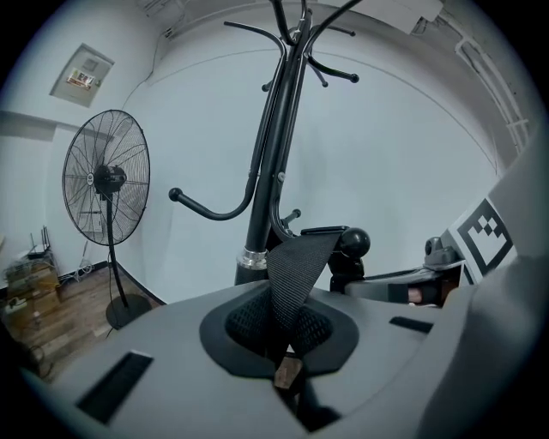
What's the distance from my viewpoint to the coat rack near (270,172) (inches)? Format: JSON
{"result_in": 6.6}
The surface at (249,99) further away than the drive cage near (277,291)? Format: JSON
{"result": null}
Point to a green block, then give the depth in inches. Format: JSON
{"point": null, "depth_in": null}
